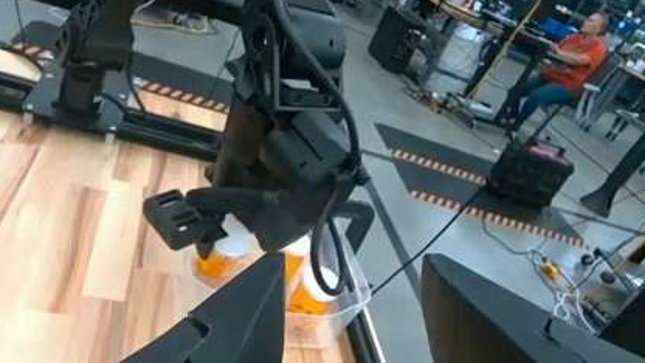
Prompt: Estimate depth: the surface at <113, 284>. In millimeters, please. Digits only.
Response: 506

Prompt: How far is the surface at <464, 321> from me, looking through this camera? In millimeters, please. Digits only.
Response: 83

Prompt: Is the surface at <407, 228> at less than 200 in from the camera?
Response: yes

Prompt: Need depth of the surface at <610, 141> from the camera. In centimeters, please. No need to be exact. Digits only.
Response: 561

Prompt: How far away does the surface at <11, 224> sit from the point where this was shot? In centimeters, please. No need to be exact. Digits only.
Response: 51

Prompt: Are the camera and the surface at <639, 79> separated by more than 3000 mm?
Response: yes

